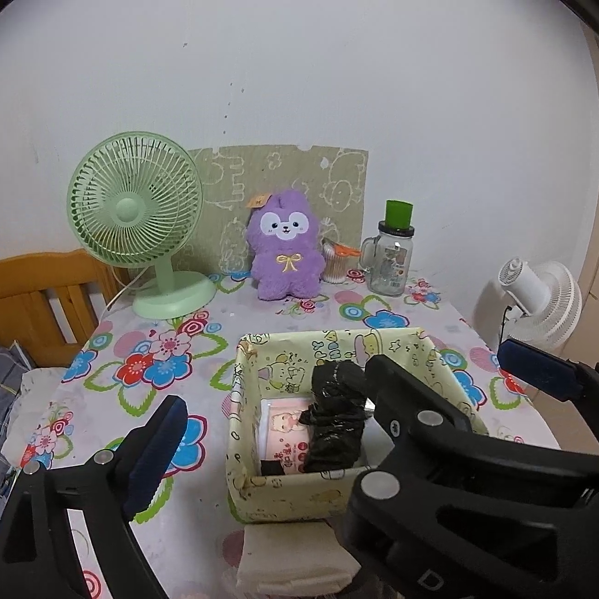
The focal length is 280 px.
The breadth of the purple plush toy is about 12.1 centimeters.
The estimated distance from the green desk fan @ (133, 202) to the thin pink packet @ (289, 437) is 34.7 centimeters.
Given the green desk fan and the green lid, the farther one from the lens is the green lid.
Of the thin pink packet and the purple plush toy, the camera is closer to the thin pink packet.
